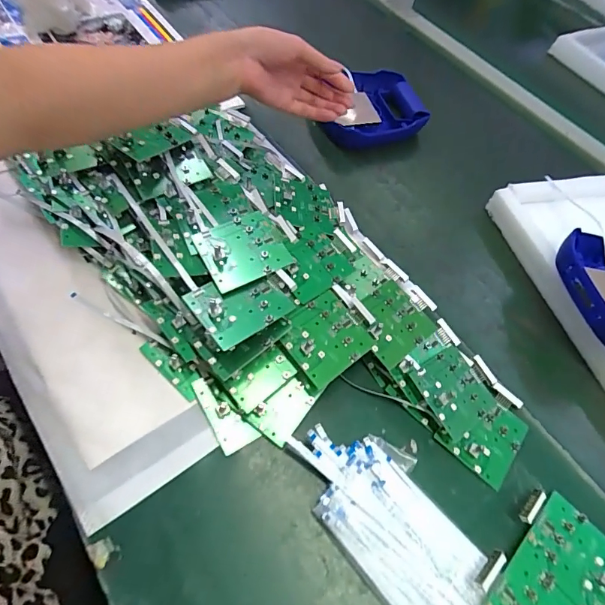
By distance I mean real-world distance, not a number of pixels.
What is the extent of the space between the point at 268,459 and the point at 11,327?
0.279 meters

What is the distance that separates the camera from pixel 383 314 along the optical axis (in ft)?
1.501

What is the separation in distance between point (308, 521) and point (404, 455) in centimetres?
10.8

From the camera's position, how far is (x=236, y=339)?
15.38 inches

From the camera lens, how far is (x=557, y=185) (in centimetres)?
62.7

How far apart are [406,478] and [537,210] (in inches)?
17.63

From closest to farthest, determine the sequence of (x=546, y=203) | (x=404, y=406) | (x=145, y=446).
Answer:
(x=145, y=446) < (x=404, y=406) < (x=546, y=203)

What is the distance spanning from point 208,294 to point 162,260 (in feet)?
0.190

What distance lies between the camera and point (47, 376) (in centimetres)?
41.4

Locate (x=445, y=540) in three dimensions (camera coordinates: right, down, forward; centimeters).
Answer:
(12.5, 20.6, 38.1)

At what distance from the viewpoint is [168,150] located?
1.596 ft

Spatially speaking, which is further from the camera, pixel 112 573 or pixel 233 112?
pixel 233 112

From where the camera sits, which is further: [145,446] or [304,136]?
[304,136]

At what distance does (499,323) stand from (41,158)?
57.3 cm

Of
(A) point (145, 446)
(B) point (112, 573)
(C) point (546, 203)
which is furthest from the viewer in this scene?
(C) point (546, 203)

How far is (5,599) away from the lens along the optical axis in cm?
36.7

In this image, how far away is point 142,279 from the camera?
44.5cm

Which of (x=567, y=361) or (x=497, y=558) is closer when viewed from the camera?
(x=497, y=558)

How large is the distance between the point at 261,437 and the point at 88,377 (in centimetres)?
17.4

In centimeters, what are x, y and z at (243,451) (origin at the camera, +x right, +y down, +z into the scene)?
(-5.2, 13.4, 40.0)

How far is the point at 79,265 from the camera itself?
479mm

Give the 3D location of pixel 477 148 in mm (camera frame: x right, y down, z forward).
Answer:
(318, -279, 748)

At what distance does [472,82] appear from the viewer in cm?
92.2
